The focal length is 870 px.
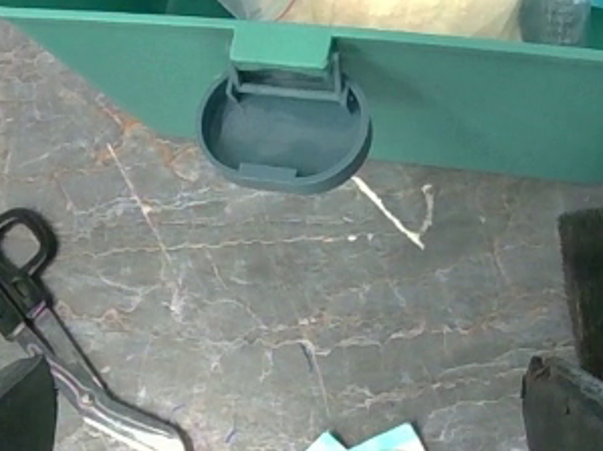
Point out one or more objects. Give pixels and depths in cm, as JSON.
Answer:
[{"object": "open medicine kit", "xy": [454, 113], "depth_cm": 26.7}]

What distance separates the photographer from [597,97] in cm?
23.1

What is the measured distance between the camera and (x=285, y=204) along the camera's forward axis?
0.353 meters

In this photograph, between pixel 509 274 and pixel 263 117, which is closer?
pixel 263 117

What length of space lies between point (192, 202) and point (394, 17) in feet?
0.382

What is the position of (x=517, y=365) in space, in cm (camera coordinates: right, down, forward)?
(7.9, 5.1, 31.6)

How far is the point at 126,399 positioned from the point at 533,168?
0.183 m

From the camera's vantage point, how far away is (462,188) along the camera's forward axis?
337 mm

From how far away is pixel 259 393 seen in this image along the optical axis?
337 mm

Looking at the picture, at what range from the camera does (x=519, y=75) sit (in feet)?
0.740

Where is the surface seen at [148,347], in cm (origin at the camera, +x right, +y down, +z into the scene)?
(-6.2, 5.0, 35.3)

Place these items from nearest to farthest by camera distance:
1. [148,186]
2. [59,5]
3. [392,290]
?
[59,5] → [392,290] → [148,186]

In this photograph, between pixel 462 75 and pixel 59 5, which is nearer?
pixel 462 75

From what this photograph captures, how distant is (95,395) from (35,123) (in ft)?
0.415

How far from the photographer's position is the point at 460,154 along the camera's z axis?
1.014 ft

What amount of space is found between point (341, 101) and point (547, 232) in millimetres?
125

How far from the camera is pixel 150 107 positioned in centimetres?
33.2

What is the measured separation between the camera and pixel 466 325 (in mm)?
324
